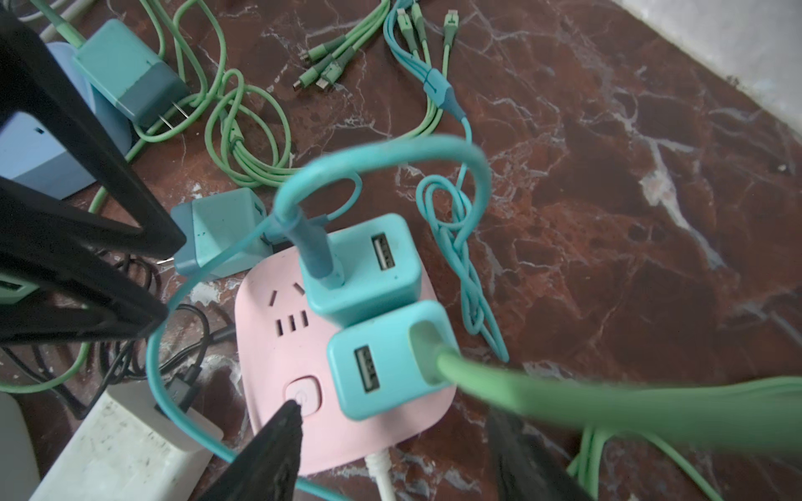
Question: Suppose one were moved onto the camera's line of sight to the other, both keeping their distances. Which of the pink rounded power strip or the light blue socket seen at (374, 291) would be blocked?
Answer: the pink rounded power strip

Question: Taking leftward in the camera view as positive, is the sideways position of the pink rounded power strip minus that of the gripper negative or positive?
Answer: positive

